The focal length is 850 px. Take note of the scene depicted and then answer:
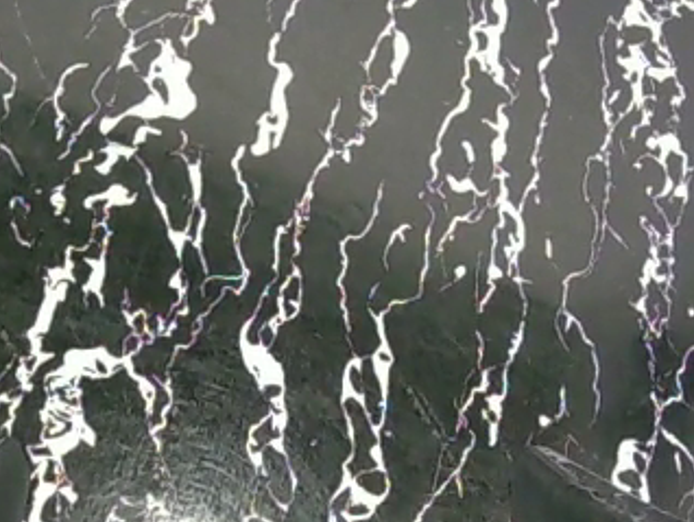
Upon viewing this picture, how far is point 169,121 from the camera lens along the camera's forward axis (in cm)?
40.8

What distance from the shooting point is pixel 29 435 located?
345 millimetres

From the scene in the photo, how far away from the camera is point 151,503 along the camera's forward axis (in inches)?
14.10

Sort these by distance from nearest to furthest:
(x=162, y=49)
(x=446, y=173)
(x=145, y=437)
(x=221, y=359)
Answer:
(x=145, y=437) < (x=221, y=359) < (x=162, y=49) < (x=446, y=173)

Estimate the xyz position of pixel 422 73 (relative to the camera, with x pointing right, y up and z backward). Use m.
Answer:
(0.039, 0.100, -0.475)

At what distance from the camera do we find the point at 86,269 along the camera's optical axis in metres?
0.37

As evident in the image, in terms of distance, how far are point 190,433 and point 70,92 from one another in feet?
0.54

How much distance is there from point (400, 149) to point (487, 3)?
4.42 inches

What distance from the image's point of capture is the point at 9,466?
0.13 metres

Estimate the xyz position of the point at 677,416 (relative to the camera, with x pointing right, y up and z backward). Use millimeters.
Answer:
(186, -88, -488)

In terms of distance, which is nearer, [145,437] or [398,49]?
[145,437]

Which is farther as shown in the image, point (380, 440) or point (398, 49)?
point (398, 49)

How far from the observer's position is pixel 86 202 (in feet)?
1.25

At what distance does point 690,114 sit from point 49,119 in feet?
1.26

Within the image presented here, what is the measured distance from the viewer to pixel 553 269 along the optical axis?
478 mm

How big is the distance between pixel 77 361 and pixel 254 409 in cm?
8.3

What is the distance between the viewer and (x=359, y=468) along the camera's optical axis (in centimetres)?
40.2

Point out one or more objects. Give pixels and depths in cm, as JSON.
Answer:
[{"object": "tabletop", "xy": [297, 151], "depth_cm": 43.2}]
